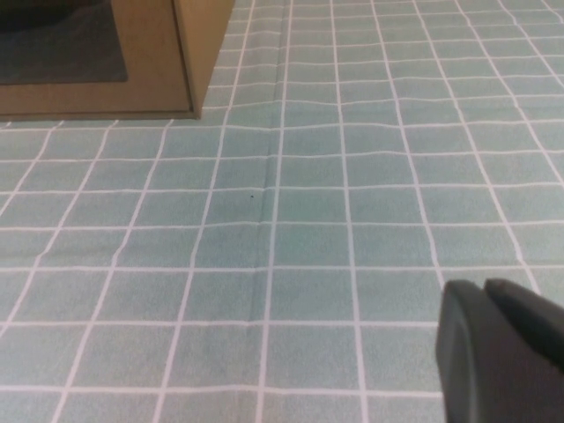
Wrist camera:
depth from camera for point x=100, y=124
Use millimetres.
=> About 458 mm from the camera.
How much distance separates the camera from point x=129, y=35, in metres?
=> That's 0.409 m.
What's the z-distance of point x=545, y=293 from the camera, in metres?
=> Depth: 0.295 m.
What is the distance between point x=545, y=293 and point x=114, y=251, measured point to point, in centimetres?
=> Roughly 25.4 cm.
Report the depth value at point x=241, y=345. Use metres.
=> Around 0.278 m.
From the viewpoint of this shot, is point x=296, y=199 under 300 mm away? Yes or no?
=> no
